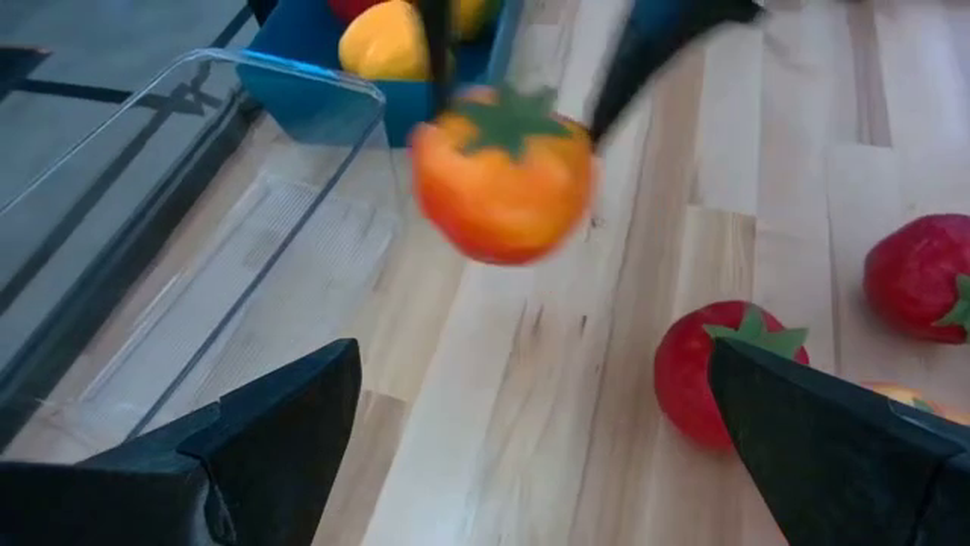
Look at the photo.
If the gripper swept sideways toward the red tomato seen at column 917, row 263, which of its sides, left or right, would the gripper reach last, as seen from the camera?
Right.
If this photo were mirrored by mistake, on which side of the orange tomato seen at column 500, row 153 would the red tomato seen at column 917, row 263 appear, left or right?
Left.
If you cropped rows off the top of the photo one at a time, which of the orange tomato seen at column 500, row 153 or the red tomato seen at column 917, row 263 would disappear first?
The orange tomato.
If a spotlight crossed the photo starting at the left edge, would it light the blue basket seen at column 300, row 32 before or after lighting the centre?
Before.
